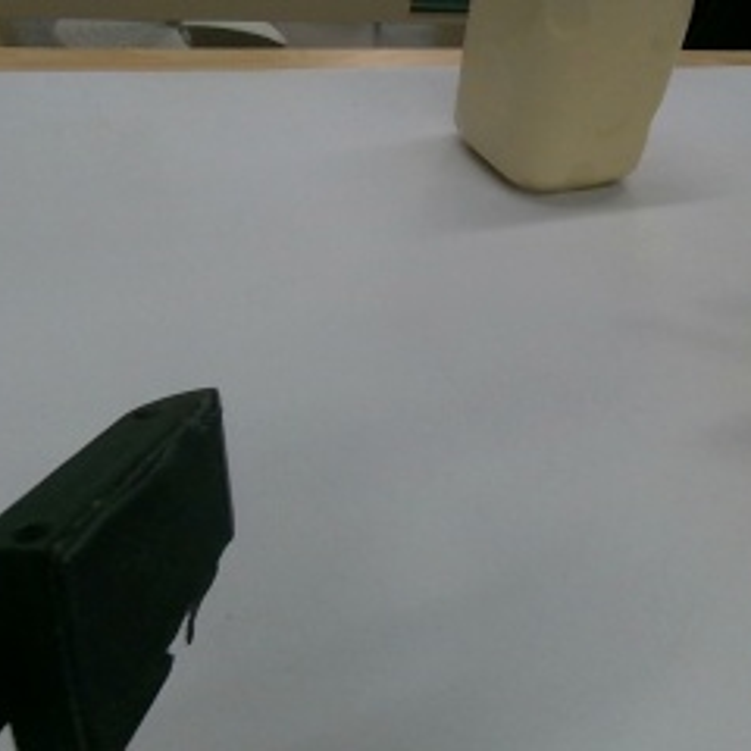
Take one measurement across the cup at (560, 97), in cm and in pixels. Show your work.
Physical span ≈ 9.8 cm
Endpoints: (458, 97), (661, 97)
Span in the image = 661 - 458 = 203 px
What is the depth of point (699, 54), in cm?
64.1
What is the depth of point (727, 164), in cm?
40.7
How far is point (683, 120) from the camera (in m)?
0.449
